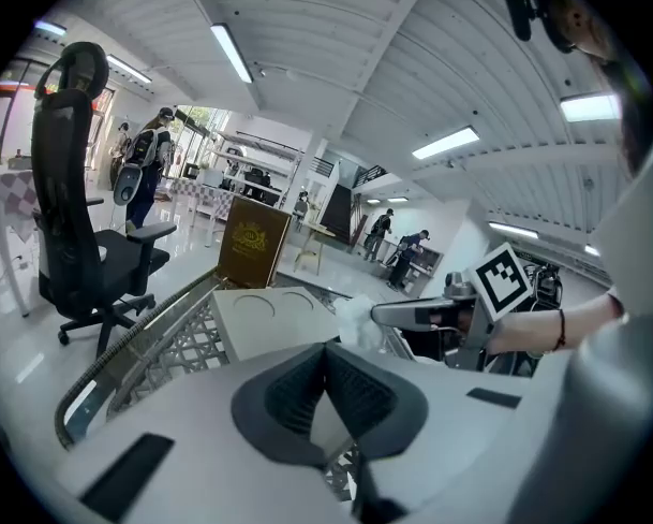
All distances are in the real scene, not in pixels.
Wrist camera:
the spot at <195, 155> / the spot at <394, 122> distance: 6.7 meters
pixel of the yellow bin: not in this picture
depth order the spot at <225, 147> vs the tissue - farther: the spot at <225, 147>
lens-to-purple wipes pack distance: not in frame
